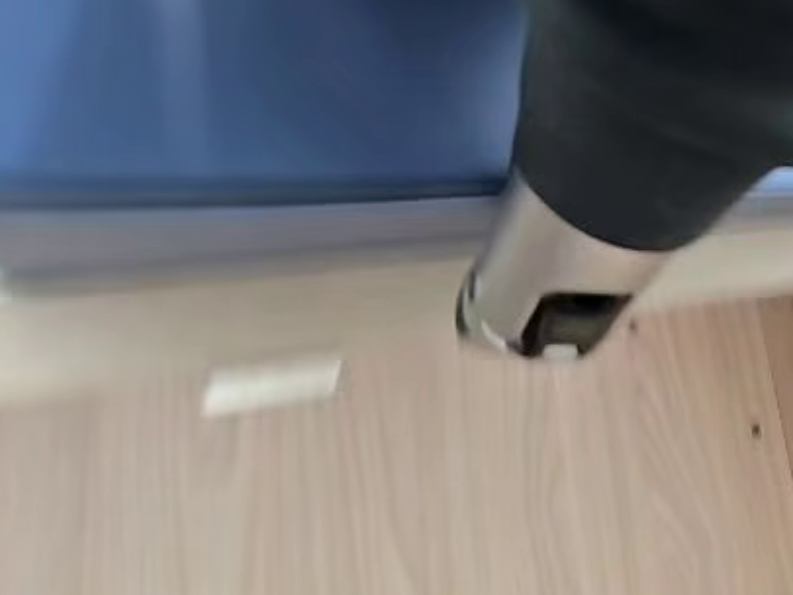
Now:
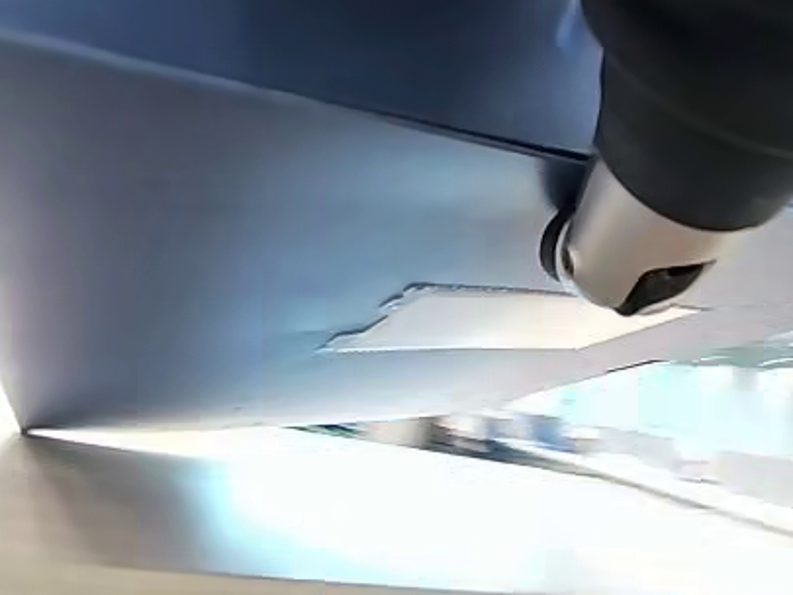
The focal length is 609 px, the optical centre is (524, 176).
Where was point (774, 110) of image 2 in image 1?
on the gripper
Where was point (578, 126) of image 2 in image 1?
moved
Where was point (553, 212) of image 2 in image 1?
moved
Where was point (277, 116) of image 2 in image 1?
moved
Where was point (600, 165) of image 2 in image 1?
on the gripper
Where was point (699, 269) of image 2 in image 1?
on the gripper
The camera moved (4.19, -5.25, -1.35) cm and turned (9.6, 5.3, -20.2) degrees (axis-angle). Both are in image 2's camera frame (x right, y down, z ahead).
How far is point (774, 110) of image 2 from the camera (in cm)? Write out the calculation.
In image 1: it moves with the camera, so can't triangulate
Estimated depth ≈ 6.2 cm
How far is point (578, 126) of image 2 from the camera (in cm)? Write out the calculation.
In image 1: it moved, so can't triangulate
Estimated depth ≈ 9.8 cm
